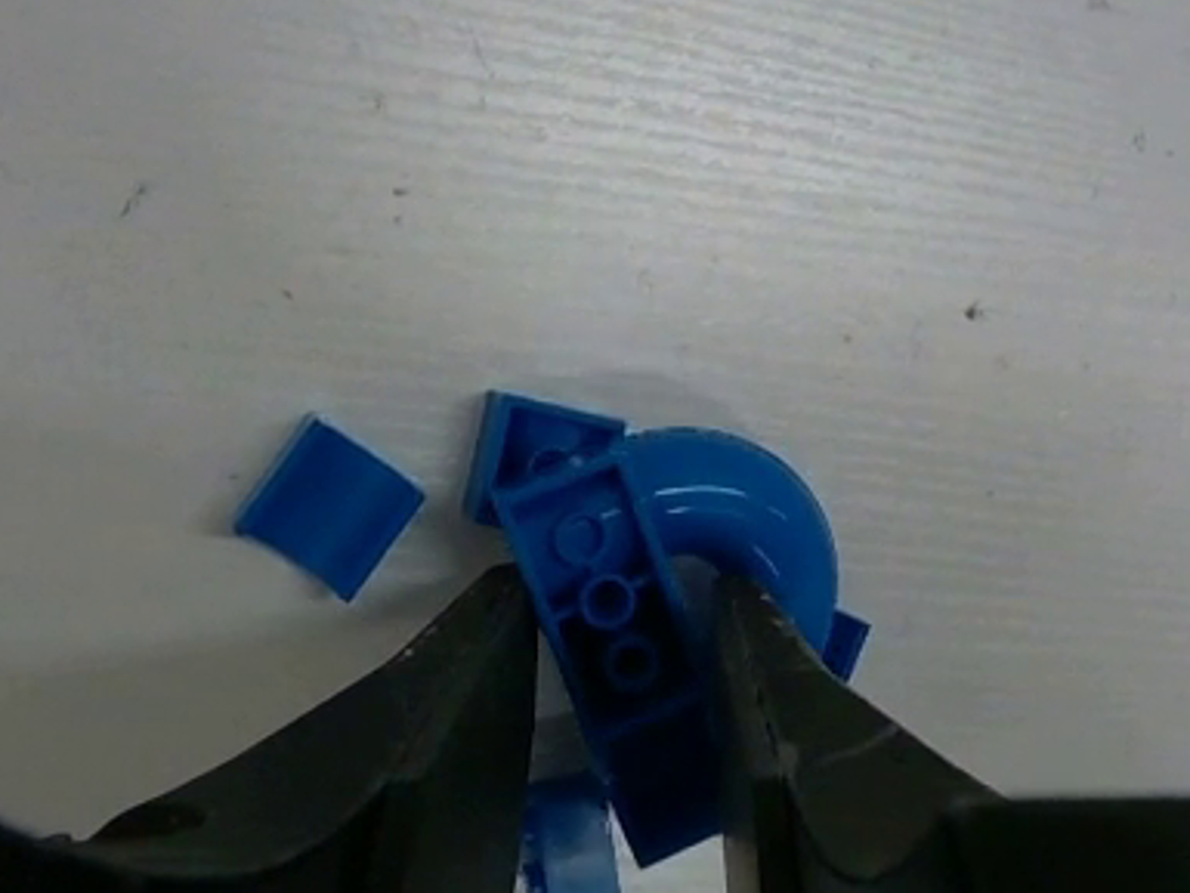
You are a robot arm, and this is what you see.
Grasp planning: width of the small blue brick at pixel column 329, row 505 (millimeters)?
I'd put it at 16 mm.

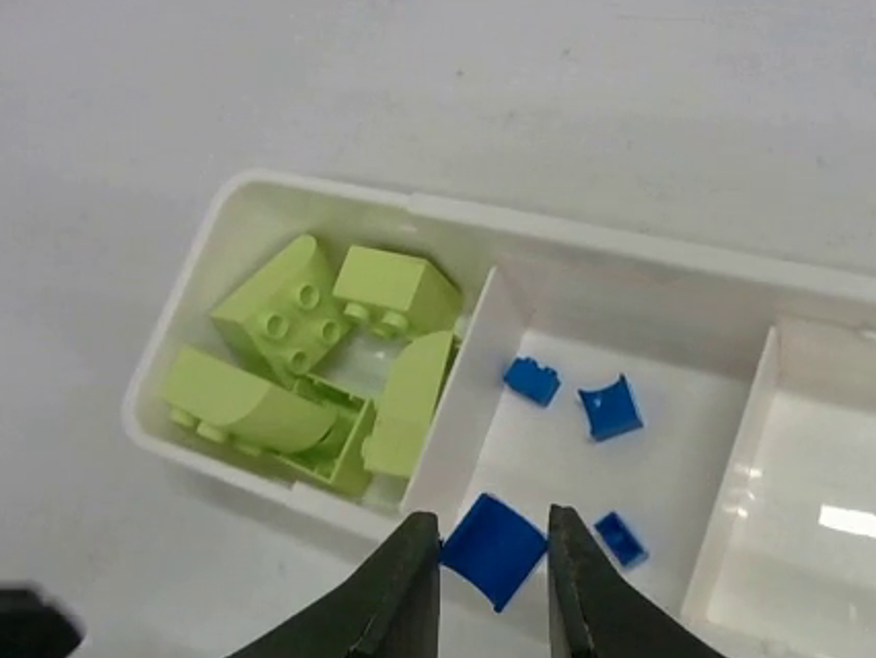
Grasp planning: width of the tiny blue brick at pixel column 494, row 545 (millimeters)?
I'd put it at 16 mm.

